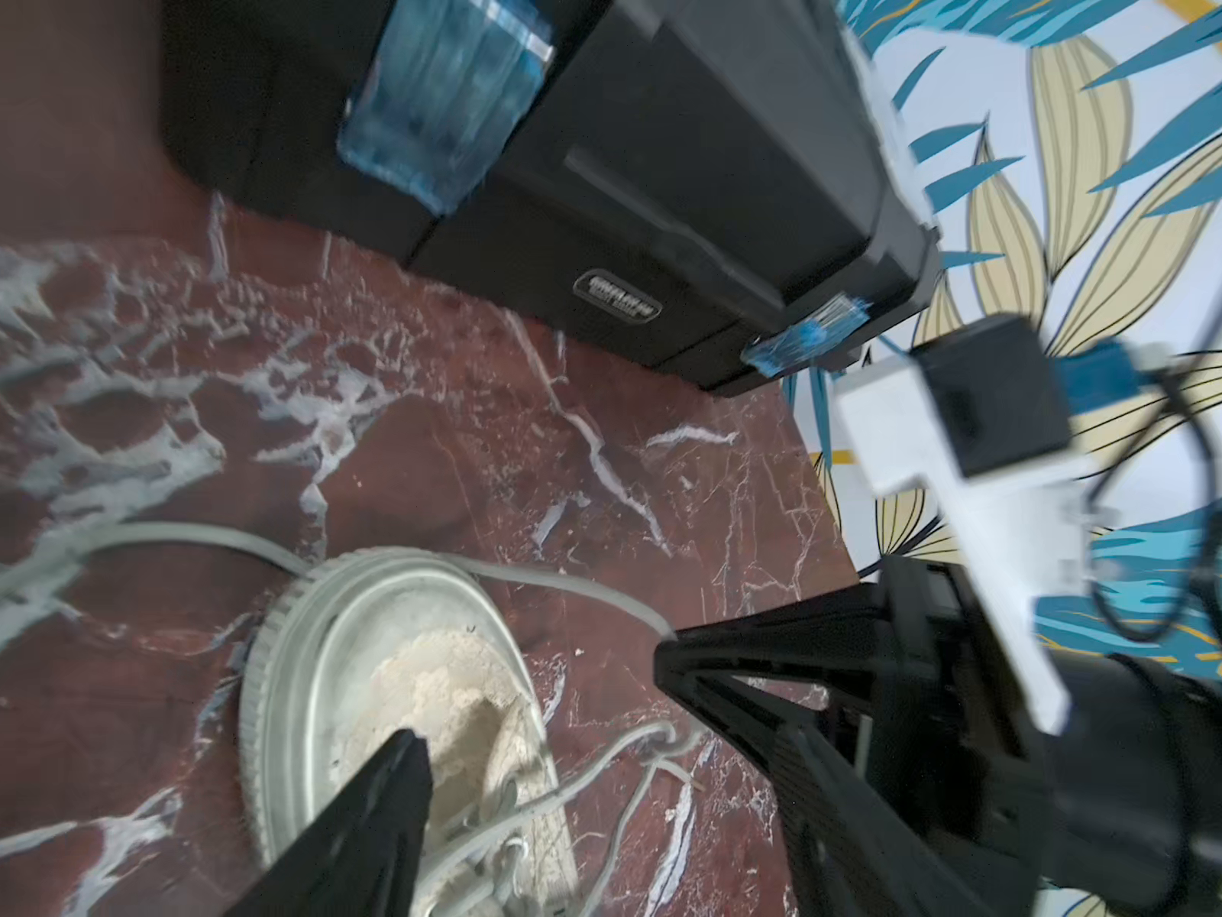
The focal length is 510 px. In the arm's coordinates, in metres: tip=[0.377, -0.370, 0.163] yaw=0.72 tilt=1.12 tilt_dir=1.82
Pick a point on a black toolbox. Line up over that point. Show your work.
Black toolbox: pixel (686, 202)
Spot straight below the gripper: (334, 739)
Gap right in the picture: about 0.065 m
Gap up in the picture: about 0.203 m
Picture right, in the arm's axes = (cos(yaw), sin(yaw)) = (cos(0.72), sin(0.72)) = (0.752, 0.659)
Picture up, in the arm's axes = (-sin(yaw), cos(yaw)) = (-0.659, 0.752)
Move = gap right * picture right + gap up * picture up = 0.065 * (0.752, 0.659) + 0.203 * (-0.659, 0.752) = (-0.085, 0.195) m
New position = tip + move = (0.377, -0.370) + (-0.085, 0.195) = (0.292, -0.175) m
Length of the move = sqrt((-0.085)^2 + 0.195^2) = 0.213 m
Lined up to begin with (within 0.02 m)? 0.213 >= 0.02, so no
